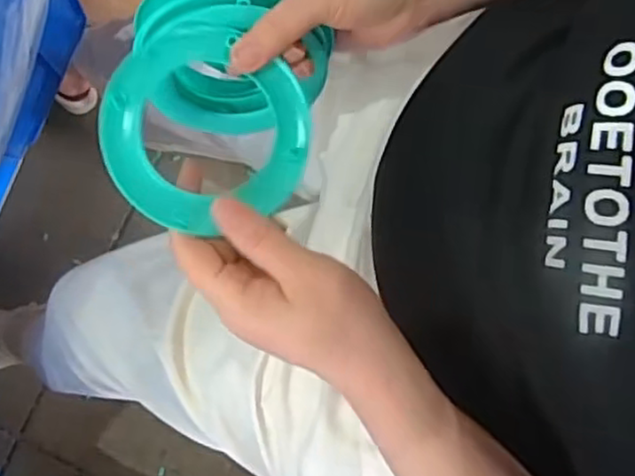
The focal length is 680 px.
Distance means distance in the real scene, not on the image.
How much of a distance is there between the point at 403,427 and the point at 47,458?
2.859 ft

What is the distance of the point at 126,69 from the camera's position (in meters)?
0.336

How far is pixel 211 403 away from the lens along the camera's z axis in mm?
519

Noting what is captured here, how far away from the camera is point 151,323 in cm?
55.2

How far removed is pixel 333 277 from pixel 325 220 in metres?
0.134

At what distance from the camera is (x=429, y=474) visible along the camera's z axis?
1.107 feet

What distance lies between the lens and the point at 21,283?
1.029 metres

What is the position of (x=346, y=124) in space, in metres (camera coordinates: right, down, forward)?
(0.018, -0.082, 0.482)

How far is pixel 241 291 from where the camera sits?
0.333 m

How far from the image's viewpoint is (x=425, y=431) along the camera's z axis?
340 millimetres

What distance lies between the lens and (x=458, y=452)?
341mm

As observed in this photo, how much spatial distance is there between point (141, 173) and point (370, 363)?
0.142 m

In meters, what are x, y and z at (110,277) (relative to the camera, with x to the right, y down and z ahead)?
(-0.181, 0.032, 0.583)

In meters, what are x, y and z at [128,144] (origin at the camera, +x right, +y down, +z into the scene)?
(-0.097, -0.048, 0.332)

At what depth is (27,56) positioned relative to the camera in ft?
1.802
